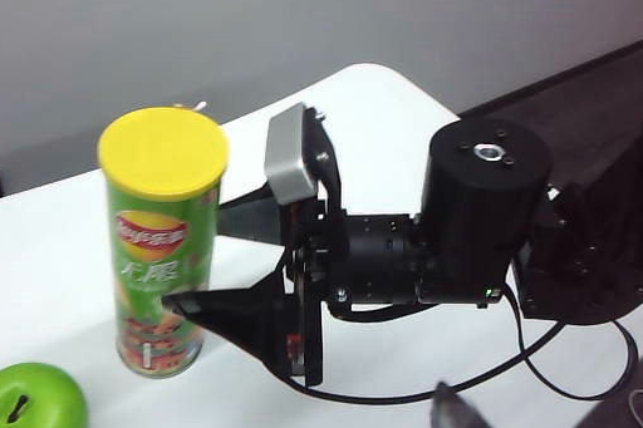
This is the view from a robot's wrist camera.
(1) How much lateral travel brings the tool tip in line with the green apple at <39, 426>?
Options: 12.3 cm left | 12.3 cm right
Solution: 12.3 cm left
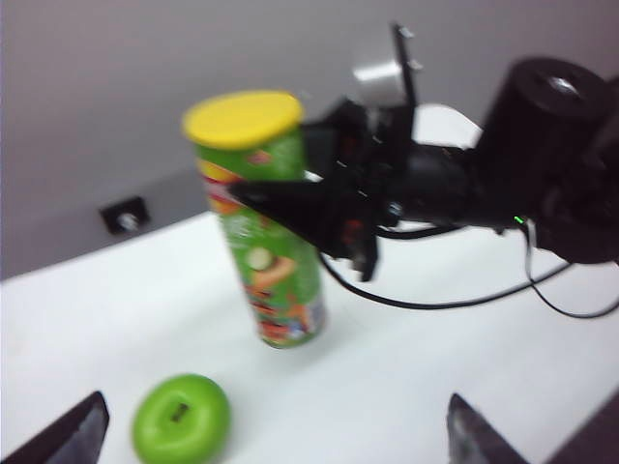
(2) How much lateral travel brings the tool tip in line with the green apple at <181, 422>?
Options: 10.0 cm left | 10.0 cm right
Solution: 10.0 cm left
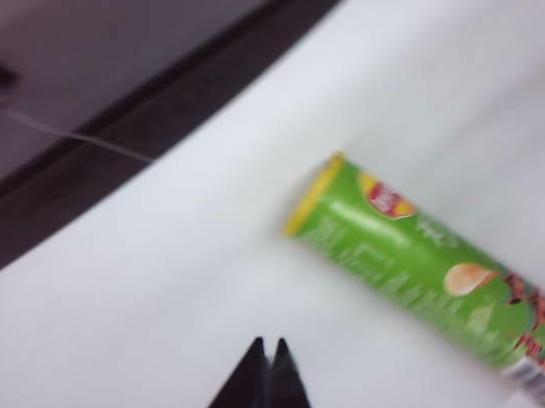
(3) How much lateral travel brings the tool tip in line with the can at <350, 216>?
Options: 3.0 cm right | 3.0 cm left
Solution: 3.0 cm right
